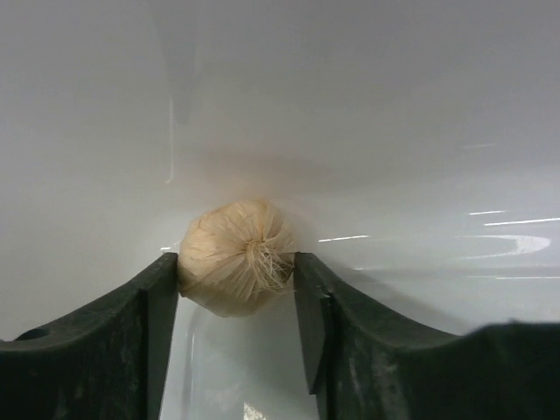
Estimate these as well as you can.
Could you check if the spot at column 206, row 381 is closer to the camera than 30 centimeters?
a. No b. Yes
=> b. Yes
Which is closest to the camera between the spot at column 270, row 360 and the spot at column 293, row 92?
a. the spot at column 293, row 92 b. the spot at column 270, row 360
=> b. the spot at column 270, row 360
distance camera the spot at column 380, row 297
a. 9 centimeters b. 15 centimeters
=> b. 15 centimeters
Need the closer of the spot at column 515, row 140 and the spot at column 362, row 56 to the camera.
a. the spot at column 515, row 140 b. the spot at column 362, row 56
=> a. the spot at column 515, row 140
